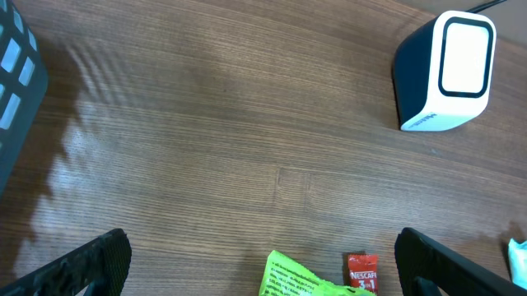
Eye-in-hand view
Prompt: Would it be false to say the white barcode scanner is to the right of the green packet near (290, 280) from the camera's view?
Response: no

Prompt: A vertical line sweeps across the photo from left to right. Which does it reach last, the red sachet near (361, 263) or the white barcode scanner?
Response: the white barcode scanner

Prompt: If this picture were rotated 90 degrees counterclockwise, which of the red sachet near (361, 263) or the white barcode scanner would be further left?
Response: the white barcode scanner

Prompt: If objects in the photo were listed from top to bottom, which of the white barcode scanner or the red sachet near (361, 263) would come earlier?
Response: the white barcode scanner

